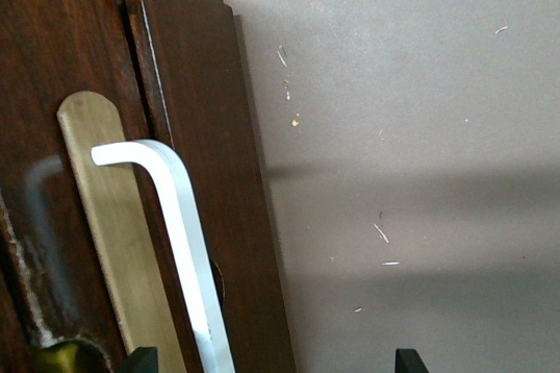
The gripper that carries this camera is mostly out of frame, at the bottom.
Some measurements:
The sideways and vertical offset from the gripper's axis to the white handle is 0.043 meters to the left and 0.082 meters up.
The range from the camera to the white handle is 0.144 meters.
